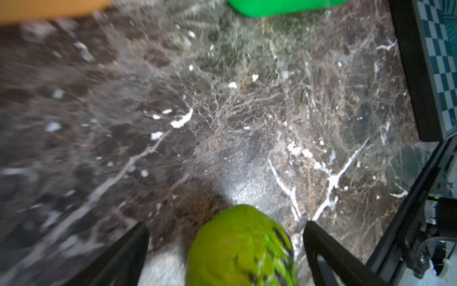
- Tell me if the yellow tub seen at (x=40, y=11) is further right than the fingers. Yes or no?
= No.
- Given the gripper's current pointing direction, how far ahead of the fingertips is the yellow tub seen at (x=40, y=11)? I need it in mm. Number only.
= 49
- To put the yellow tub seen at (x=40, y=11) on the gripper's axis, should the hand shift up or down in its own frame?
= up
